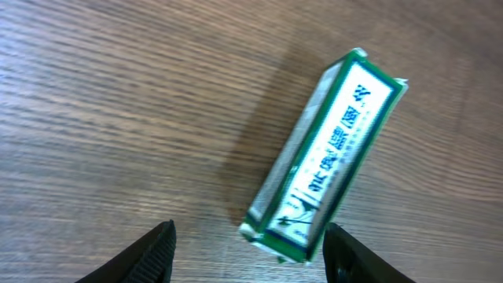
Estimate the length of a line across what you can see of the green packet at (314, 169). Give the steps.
Real size: about 9.6 cm
Endpoints: (269, 251), (373, 65)
Apparent size = sqrt((373 - 269)^2 + (251 - 65)^2) = 213 px
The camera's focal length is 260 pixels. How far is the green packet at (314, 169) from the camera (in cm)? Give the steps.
Depth = focal length * real size / apparent size = 260 * 9.6 / 213 = 11.7 cm
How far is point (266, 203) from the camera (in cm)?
11.6
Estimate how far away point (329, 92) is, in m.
0.115
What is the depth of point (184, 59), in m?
0.115
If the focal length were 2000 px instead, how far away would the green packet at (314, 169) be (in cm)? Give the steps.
Depth = focal length * real size / apparent size = 2000 * 9.6 / 213 = 90.1 cm
